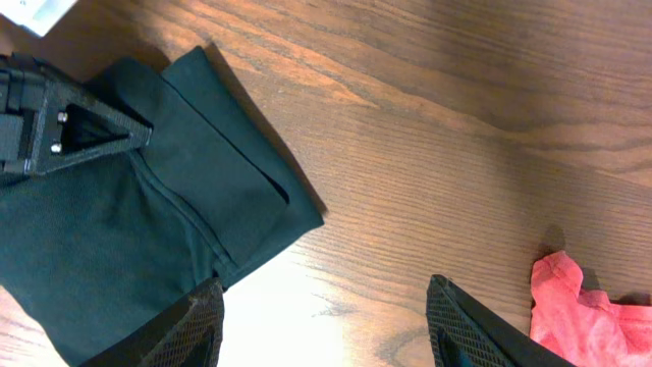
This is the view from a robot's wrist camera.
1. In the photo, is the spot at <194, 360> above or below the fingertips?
Below.
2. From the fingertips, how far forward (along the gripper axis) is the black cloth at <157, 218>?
16.5 cm.
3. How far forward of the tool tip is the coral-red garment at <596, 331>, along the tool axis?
13.3 cm.
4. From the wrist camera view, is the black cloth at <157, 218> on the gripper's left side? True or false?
True.
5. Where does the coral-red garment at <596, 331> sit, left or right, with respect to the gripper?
Right.
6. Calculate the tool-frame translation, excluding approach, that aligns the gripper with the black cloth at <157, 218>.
Left 14.0 cm; down 7.1 cm.
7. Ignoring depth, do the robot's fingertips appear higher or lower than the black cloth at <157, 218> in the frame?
Lower.
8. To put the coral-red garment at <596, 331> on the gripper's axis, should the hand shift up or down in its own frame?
Down.
